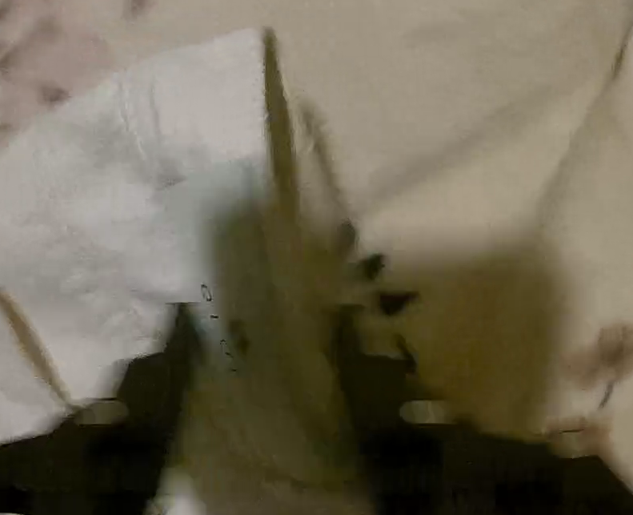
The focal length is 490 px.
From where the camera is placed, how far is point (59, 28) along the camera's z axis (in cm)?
17.4

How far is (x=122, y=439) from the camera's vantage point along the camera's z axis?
7.5cm

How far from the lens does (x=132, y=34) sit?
0.17m

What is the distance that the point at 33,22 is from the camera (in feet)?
0.58

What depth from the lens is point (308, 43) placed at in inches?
6.10

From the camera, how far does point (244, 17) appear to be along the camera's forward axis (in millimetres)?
157

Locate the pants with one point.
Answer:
[106,209]

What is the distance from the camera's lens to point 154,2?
0.16 metres

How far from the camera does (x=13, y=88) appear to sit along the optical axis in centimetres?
18.7
